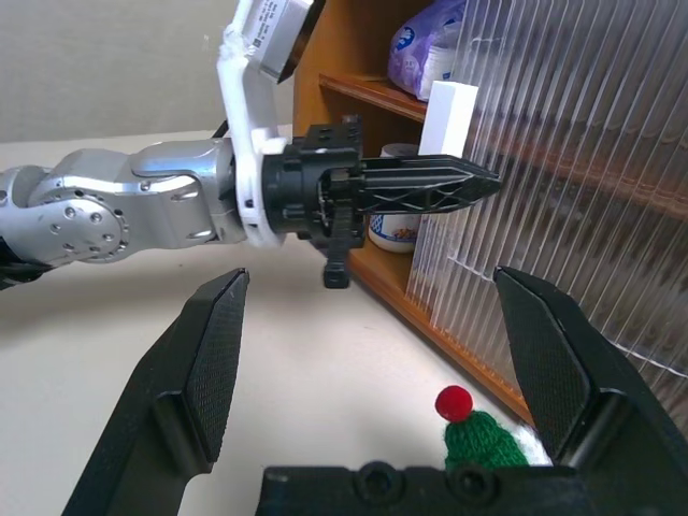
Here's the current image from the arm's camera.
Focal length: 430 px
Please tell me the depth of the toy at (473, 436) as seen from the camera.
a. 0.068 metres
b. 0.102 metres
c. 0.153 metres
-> c
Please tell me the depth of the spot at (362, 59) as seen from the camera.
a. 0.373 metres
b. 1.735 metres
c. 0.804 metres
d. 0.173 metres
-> a
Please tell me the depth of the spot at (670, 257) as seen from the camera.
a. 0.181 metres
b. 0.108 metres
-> a
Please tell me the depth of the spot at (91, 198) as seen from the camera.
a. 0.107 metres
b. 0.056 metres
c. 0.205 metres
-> c
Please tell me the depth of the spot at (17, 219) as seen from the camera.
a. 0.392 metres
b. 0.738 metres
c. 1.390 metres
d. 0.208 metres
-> d
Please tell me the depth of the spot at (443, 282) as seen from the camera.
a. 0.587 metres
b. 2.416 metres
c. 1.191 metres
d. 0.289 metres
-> d
